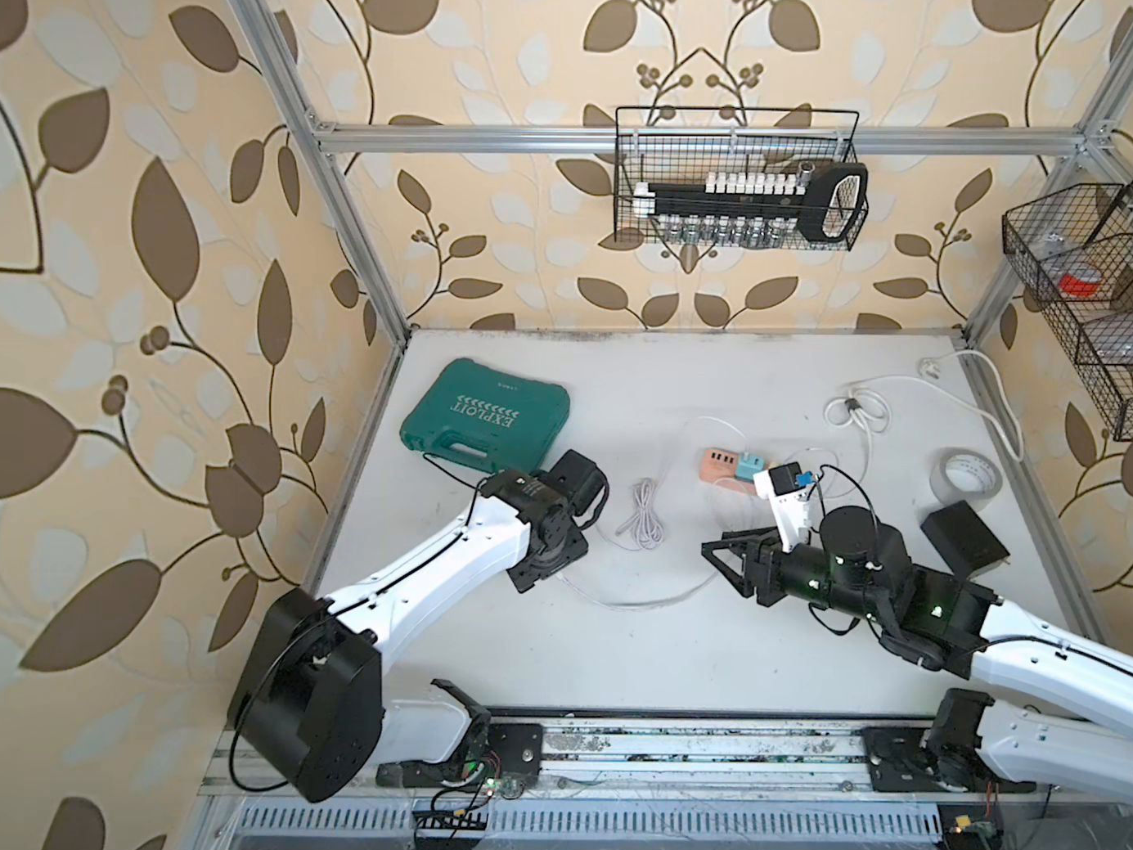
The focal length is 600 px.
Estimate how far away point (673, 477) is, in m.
1.020
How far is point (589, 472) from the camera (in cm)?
69.0
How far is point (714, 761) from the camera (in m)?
0.761
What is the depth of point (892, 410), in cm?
109.2
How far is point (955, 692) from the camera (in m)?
0.689
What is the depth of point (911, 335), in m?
1.218
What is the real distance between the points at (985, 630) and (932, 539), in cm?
43.6
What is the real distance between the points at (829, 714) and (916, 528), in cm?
32.1
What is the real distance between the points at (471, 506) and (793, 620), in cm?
55.3
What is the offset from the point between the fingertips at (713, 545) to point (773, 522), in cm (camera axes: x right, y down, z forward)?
5.6, -4.4, -7.5
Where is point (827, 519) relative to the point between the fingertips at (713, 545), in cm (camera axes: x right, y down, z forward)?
9.4, -6.1, -14.5
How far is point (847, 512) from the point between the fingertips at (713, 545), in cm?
19.7
